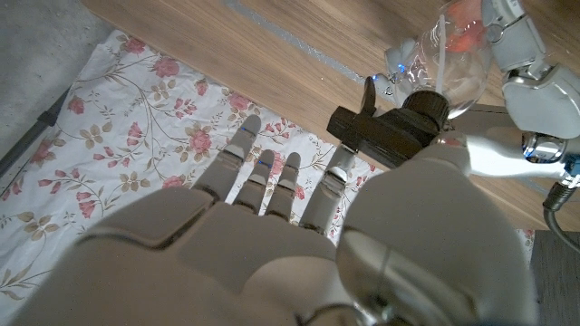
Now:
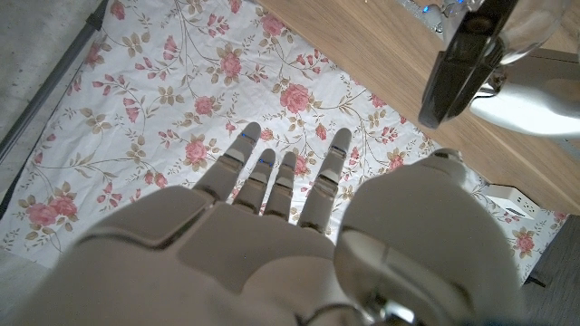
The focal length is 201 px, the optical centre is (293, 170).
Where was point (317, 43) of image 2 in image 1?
[283, 112]
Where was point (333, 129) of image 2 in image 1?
[310, 187]
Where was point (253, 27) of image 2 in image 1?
[220, 105]
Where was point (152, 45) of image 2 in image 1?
[114, 134]
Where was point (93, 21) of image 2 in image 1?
[47, 118]
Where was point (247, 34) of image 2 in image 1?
[216, 112]
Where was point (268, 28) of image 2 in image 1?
[235, 104]
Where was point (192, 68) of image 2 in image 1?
[159, 150]
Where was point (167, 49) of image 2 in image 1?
[131, 135]
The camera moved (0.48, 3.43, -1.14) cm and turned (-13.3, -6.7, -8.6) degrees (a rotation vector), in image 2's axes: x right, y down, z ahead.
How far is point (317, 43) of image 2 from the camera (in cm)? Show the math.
Match in image 1: (283, 112)
Lens distortion: small, but non-square pixels can throw off triangulation
Depth ≈ 54.7 cm
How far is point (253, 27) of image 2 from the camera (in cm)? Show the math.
Match in image 1: (220, 105)
Lens distortion: small, but non-square pixels can throw off triangulation
Depth ≈ 55.6 cm
